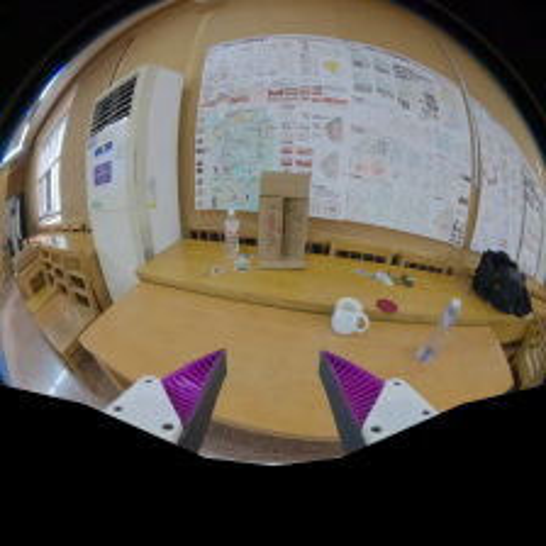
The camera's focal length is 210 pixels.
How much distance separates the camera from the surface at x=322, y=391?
The surface at x=322, y=391 is at a depth of 46.5 centimetres.
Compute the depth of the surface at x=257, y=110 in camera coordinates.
Along the camera's viewing axis, the surface at x=257, y=110 is 87.1 centimetres out.
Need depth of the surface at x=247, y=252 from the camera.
From the lens, the surface at x=247, y=252 is about 109.2 centimetres away.
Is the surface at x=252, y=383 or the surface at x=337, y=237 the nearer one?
Between the surface at x=252, y=383 and the surface at x=337, y=237, the lens is nearest to the surface at x=252, y=383.
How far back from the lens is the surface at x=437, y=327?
The camera sees the surface at x=437, y=327 at a depth of 46.9 centimetres.
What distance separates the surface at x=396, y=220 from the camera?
The z-distance from the camera to the surface at x=396, y=220 is 97.3 centimetres.
